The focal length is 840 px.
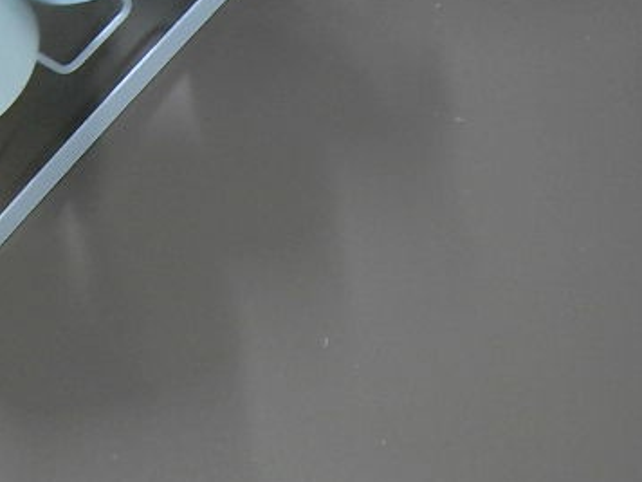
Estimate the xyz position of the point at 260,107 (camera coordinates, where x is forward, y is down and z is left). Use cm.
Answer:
(38.0, -5.8, 2.6)

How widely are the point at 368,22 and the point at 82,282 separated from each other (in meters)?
0.170

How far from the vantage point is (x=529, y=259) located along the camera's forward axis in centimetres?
34.4

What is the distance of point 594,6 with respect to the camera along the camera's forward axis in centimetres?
36.0

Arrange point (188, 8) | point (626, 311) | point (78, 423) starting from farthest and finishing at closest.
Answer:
point (188, 8) → point (78, 423) → point (626, 311)

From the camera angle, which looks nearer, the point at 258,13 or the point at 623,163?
the point at 623,163

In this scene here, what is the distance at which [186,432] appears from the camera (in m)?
0.358

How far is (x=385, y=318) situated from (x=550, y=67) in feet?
0.422

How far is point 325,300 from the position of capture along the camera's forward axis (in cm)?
35.7

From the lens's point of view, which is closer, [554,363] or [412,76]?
[554,363]

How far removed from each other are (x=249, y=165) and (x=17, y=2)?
4.35 inches

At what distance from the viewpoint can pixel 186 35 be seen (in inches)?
15.37

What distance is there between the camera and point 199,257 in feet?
1.220

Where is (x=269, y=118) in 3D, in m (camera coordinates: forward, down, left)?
(0.378, -0.053, 0.022)

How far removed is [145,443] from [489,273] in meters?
0.163

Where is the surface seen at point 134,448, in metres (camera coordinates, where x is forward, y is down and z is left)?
(0.361, 0.089, 0.079)

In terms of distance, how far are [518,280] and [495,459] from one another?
7.4cm

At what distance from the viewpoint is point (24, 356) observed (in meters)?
0.378

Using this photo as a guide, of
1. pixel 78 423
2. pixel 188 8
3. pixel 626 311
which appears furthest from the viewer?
pixel 188 8

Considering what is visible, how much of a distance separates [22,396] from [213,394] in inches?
3.36

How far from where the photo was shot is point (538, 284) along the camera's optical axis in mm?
341

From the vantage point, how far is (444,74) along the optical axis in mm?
366

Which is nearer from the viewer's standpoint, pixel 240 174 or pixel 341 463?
pixel 341 463
